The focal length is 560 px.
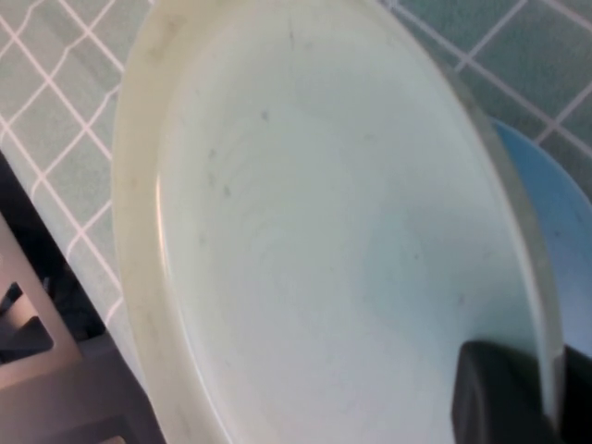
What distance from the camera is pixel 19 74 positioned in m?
0.377

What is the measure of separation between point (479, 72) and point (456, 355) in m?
0.169

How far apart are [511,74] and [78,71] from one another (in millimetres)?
258

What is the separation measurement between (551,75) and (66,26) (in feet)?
0.964

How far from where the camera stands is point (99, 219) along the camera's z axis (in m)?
0.331

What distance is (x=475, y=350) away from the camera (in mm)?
108

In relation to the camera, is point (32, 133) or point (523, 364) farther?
point (32, 133)

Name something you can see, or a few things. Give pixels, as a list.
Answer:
- light blue plate (555,223)

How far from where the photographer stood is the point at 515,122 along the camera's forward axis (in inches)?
9.74

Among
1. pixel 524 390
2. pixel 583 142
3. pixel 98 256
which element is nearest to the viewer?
pixel 524 390

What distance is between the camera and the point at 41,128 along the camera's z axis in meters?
0.362

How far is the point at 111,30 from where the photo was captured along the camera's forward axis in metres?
0.351

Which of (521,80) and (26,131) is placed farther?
(26,131)

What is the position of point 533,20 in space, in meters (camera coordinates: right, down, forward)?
(0.108, -0.092, 0.248)

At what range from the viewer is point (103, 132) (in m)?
0.340

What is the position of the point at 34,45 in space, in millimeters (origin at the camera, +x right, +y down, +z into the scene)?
(-169, -122, 375)

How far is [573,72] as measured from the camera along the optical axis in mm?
239

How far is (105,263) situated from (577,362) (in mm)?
272
